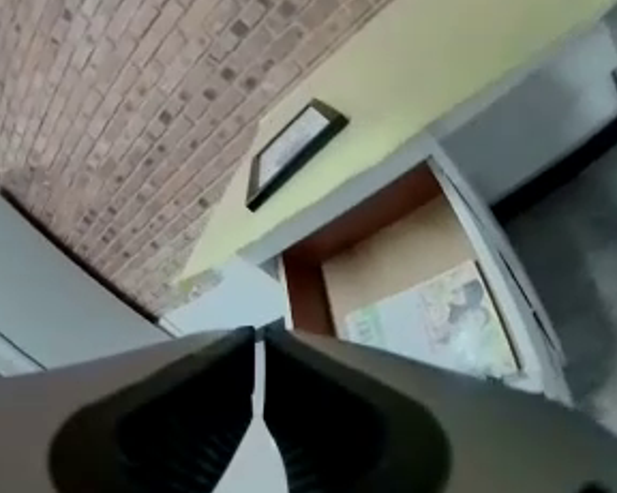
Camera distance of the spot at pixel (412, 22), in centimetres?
roughly 42.5 cm

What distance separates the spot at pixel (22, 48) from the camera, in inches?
roughly 29.3 in

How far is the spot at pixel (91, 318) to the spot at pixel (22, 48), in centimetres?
roughly 122.5 cm

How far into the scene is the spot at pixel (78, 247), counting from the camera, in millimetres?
roughly 1415 mm

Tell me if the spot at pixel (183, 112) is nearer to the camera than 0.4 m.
no

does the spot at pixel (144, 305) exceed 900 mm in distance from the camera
yes

